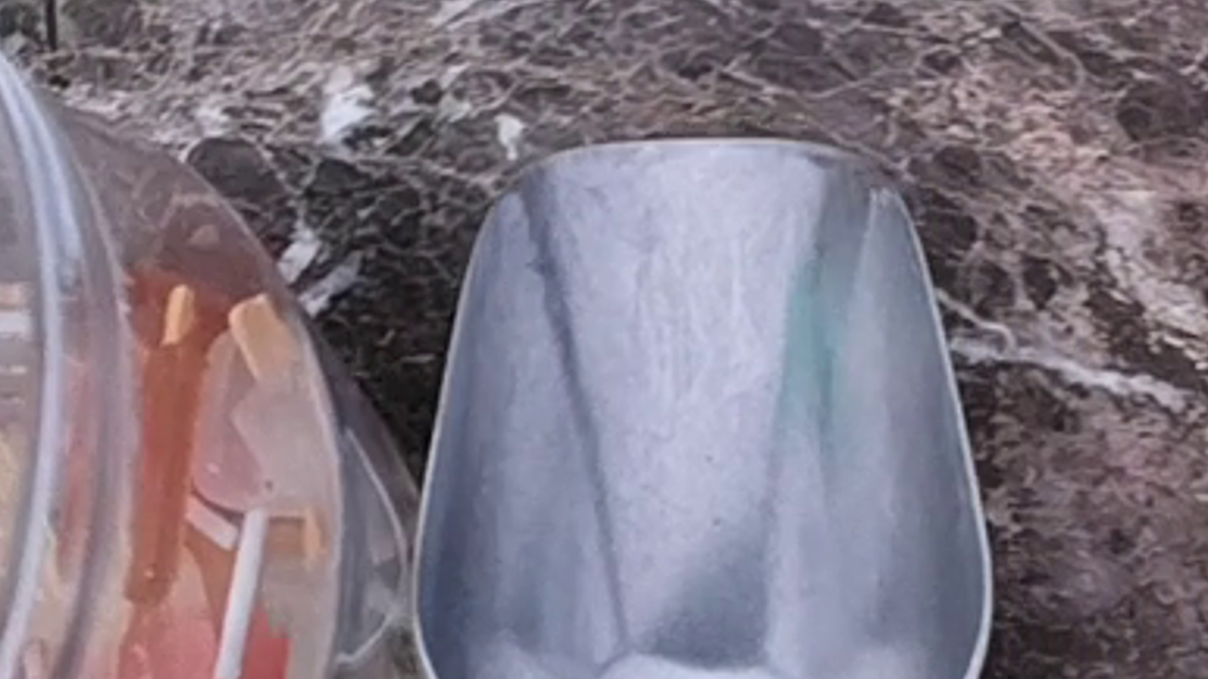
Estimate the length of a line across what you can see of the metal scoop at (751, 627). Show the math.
True size ~ 6.2 cm
Endpoints: (417, 627), (987, 627)
Apparent size = 987 - 417 = 570 px
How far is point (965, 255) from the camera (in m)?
0.185
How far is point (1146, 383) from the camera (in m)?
0.182
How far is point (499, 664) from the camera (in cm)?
11.6
